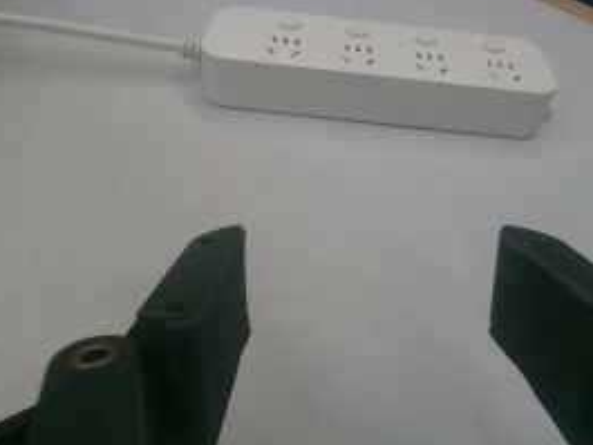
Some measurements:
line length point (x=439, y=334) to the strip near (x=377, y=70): 5.8 inches
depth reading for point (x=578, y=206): 9.7 inches
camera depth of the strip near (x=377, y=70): 10.4 inches
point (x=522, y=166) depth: 10.5 inches
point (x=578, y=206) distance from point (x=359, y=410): 6.6 inches
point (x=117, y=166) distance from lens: 9.6 inches
